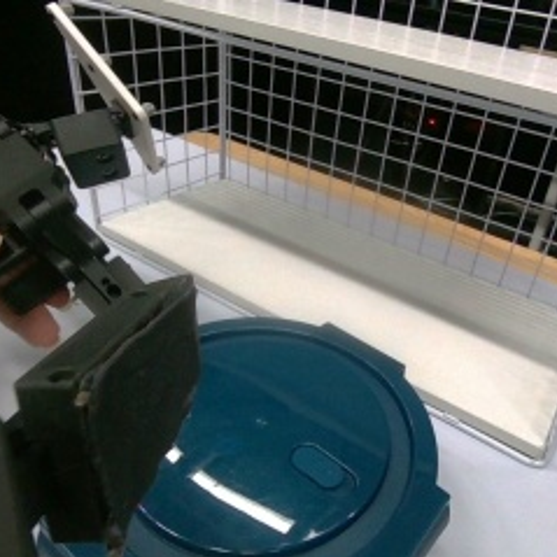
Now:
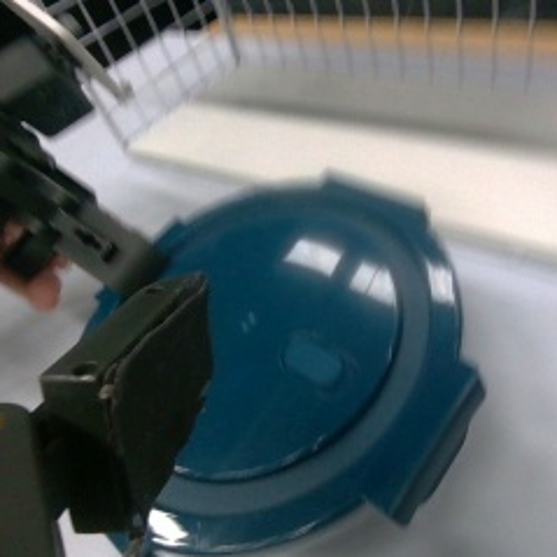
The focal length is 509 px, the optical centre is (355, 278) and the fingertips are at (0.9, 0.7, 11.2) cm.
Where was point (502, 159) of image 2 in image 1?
[446, 331]
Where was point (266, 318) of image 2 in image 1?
[277, 423]
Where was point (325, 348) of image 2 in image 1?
[328, 455]
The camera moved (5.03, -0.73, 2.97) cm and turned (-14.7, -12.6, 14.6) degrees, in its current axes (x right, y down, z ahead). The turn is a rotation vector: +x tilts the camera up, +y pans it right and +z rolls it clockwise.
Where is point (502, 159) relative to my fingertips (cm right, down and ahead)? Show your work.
Match in image 1: (446, 331)
Lens distortion: small
Without the rotation = (446, 331) rotated by (14.7, 12.6, -14.6) degrees = (564, 158)
Parallax in x = 564 - 502 = 62 px
Pixels from centre = 564 - 355 = 209 px
Depth = (focal length * move right - pixels from centre * move ahead) / parallax = (509 * 5.03 - 209 * 2.97) / 62 = (2560.27 - 620.73) / 62 = 1939.54 / 62 = 31.3 cm
Right of the camera = (x - centre x) * depth / focal length = (502 - 355) * 31.3 / 509 = 9.0 cm
Down from the camera = (y - centre y) * depth / focal length = (159 - 278) * 31.3 / 509 = -7.3 cm
From the fingertips = (right, down, depth) - fingertips = (9.0, -7.3, 31.3) - (0.9, 0.7, 11.2) = (8.1, -8.0, 20.1) cm
Between the fingers? no
